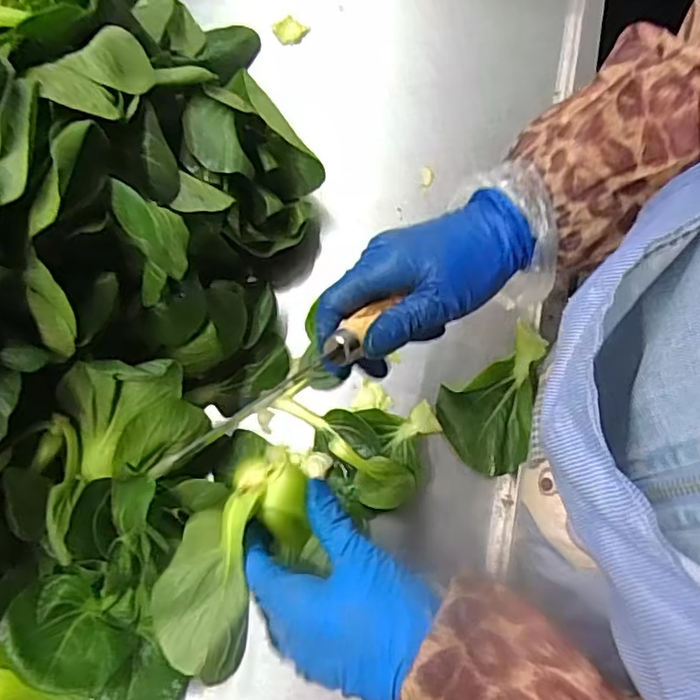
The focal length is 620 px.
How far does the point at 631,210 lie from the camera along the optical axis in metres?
0.337

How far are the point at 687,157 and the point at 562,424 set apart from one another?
0.190m

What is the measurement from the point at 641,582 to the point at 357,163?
41.9cm

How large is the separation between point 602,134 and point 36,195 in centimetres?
29.5

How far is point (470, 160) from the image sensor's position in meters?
0.527

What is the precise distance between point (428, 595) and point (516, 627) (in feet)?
0.136

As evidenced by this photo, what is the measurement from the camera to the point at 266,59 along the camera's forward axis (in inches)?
22.19

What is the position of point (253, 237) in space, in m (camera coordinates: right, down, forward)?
(-0.072, -0.084, 0.467)

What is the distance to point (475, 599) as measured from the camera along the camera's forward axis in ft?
0.925

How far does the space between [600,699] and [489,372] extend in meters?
0.239

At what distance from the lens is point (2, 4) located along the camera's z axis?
1.379ft

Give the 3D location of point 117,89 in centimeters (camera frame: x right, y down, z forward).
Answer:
(-13.9, -15.6, 37.3)

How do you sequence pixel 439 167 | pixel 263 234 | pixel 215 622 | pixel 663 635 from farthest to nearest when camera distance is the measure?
pixel 439 167 > pixel 263 234 > pixel 215 622 > pixel 663 635

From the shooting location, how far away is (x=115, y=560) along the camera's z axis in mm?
380

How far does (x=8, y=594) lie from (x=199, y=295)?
222 mm

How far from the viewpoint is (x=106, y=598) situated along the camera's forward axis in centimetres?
38.8

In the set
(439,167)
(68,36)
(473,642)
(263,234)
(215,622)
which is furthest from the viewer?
(439,167)

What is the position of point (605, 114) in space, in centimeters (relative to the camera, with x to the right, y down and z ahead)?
(13.4, -12.3, 32.6)

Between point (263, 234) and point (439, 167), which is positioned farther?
point (439, 167)

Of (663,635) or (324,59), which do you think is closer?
(663,635)

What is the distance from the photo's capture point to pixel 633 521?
0.631ft

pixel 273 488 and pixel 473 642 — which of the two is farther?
pixel 273 488

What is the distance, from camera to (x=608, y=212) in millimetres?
334
